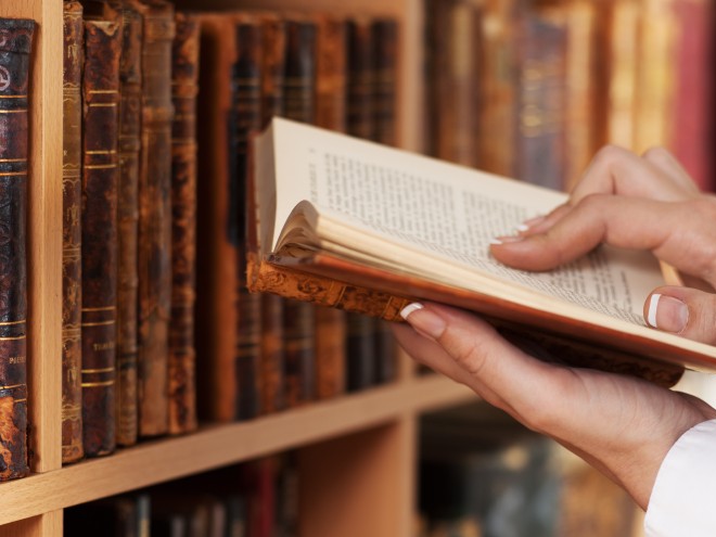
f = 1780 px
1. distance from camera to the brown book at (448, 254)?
It's about 71.0 cm away.
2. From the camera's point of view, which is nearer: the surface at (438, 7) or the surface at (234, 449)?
The surface at (234, 449) is in front.
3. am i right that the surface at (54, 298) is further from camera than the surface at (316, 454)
no
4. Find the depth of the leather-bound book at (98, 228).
About 75.0 cm from the camera.
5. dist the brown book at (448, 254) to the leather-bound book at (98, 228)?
Around 15.3 cm, point to point.
